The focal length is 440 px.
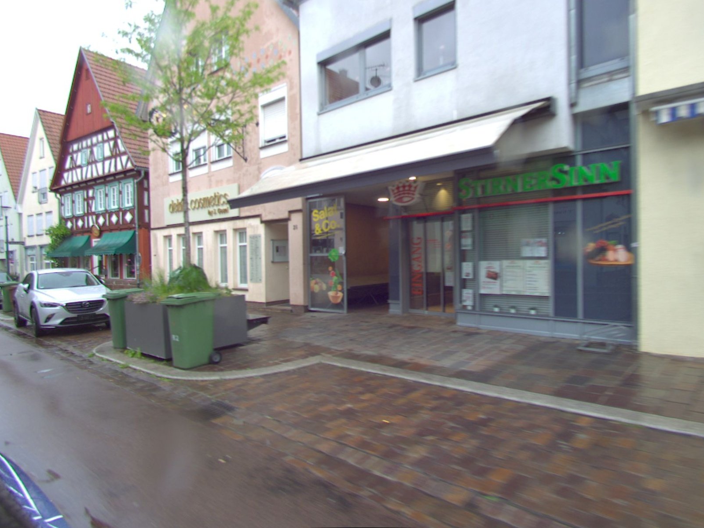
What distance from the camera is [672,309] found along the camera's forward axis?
578 centimetres

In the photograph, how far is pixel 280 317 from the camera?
13.4 metres

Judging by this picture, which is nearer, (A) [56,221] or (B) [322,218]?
(B) [322,218]

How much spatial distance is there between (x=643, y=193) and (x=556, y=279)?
6.03ft

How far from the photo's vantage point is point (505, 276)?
7880 mm

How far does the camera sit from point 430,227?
10.0 meters

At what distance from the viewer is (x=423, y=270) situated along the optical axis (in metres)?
10.2

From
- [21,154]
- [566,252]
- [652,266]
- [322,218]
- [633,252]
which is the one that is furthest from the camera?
[21,154]

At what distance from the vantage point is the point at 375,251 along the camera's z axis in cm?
1463

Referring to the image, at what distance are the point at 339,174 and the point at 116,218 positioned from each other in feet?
63.4

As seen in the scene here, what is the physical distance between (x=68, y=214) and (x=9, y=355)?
821 inches

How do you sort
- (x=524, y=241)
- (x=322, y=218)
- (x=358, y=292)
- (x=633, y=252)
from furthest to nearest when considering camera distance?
(x=358, y=292), (x=322, y=218), (x=524, y=241), (x=633, y=252)

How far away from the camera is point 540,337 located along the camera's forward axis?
24.0 ft

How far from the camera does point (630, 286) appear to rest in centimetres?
643

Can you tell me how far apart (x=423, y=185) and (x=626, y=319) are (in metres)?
4.32

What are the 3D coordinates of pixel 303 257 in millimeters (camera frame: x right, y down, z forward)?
(-1287, -165, 11837)

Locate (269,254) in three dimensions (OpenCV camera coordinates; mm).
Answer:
(-2443, -262, 13072)

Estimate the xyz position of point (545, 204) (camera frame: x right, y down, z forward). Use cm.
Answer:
(335, -99, 748)

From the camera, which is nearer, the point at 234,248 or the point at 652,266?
the point at 652,266

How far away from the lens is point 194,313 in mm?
6397

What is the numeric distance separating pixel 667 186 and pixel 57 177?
1179 inches

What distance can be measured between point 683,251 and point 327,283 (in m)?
8.20

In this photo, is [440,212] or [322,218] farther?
[322,218]
